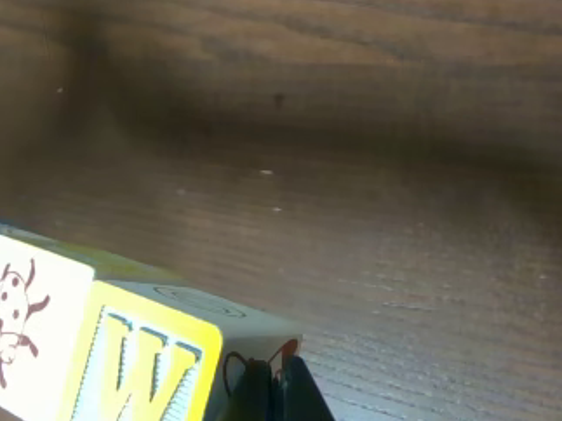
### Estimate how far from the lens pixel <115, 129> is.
~287 millimeters

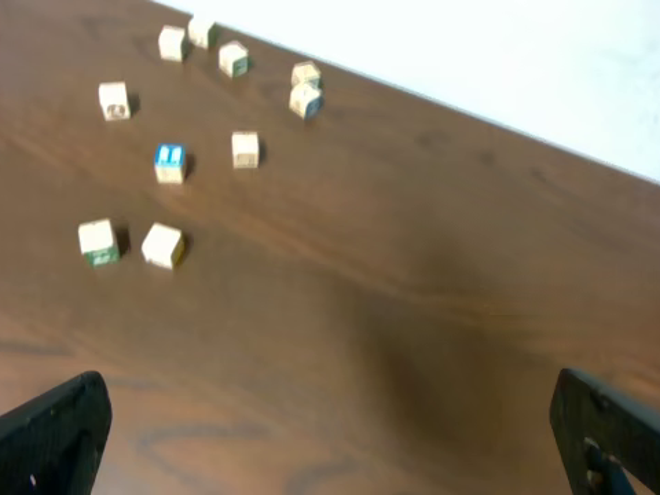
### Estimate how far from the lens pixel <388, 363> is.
~460 millimeters

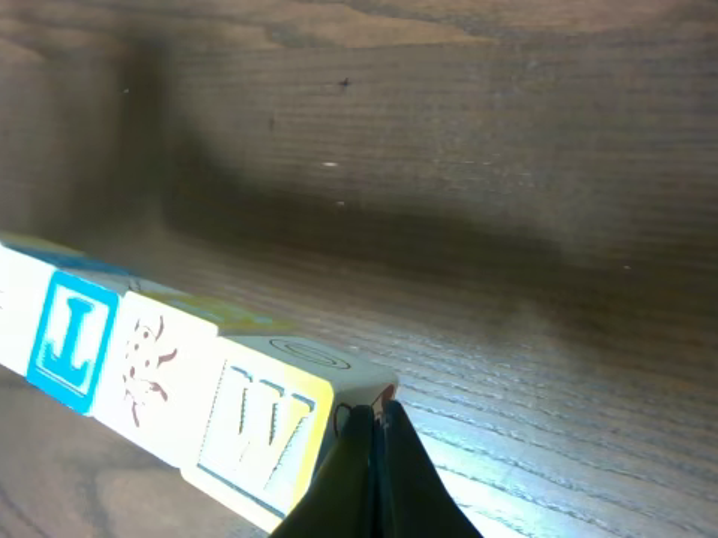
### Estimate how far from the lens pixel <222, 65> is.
~235 millimeters

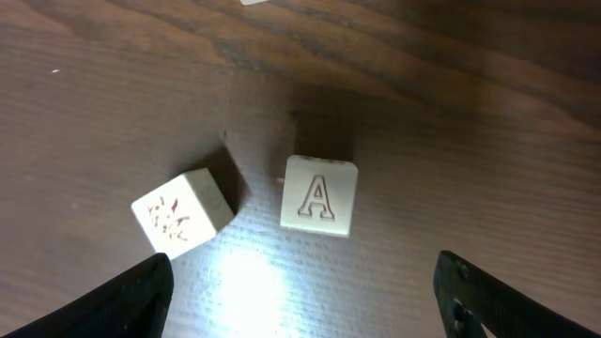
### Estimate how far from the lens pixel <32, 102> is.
~165 millimeters

